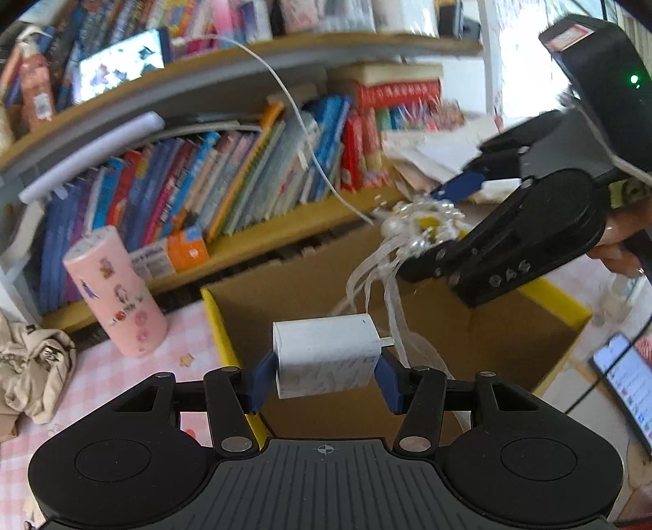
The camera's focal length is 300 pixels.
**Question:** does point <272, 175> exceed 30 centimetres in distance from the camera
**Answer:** Yes.

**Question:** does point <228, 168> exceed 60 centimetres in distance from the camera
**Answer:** No.

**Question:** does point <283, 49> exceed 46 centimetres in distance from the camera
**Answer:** No.

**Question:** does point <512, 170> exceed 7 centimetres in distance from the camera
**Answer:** Yes.

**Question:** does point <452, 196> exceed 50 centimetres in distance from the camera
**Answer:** No.

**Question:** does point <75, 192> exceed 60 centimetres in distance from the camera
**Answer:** No.

